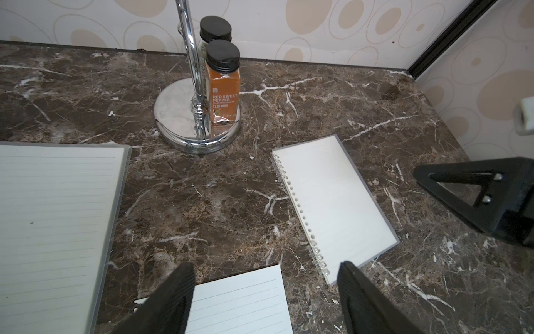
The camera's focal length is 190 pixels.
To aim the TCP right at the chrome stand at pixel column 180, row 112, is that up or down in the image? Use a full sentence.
Pointing the TCP at the chrome stand at pixel column 180, row 112 means moving it in the image up.
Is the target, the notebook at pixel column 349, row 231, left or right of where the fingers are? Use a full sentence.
Measured against the claw, the notebook at pixel column 349, row 231 lies right.
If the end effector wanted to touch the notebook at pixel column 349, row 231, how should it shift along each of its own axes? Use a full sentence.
In the tool frame, the offset from the fingertips to the notebook at pixel column 349, row 231 is 136 millimeters right, 134 millimeters down and 162 millimeters forward.
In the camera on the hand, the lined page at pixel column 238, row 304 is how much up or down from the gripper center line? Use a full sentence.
The up/down move of the end effector in its own frame that lines it up with the lined page at pixel column 238, row 304 is 159 millimeters down.
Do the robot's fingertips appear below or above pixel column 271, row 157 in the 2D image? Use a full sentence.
In the 2D image, the robot's fingertips are below pixel column 271, row 157.
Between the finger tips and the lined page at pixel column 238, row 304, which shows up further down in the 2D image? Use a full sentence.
In the 2D image, the lined page at pixel column 238, row 304 appears further down.
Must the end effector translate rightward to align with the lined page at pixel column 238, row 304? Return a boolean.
False
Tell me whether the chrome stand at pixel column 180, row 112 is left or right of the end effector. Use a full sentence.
Relative to my fingers, the chrome stand at pixel column 180, row 112 is on my left.
